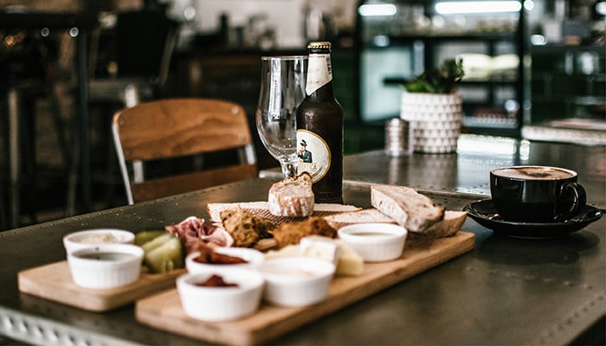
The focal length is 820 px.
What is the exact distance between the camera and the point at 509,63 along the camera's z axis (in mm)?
5023

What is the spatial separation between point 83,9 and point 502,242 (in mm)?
5814

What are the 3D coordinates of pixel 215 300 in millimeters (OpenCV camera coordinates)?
(-90, 131, 841)

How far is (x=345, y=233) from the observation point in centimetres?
110

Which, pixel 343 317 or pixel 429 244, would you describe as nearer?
pixel 343 317

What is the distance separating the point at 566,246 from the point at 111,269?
0.71 meters

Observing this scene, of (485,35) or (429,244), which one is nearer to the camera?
(429,244)

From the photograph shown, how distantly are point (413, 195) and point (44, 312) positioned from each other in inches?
23.5

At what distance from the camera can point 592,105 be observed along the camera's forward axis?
4.08m

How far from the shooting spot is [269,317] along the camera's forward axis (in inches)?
33.9

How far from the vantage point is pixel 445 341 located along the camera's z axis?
871mm

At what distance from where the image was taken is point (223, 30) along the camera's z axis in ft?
21.9

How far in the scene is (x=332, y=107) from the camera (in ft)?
4.89

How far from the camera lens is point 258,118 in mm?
1609

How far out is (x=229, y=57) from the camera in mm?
5945

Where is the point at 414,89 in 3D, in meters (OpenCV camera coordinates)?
(0.32, -0.24, 2.36)

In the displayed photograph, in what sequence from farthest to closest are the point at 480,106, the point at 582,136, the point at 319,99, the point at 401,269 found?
the point at 480,106
the point at 582,136
the point at 319,99
the point at 401,269

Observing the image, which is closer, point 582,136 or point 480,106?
point 582,136

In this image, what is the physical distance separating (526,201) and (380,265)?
344 mm

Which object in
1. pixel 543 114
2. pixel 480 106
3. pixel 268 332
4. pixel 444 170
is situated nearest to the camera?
pixel 268 332

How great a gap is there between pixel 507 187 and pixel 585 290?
30cm

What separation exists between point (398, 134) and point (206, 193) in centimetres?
71

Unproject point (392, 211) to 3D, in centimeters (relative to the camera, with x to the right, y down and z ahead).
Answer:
(13, 6, 121)
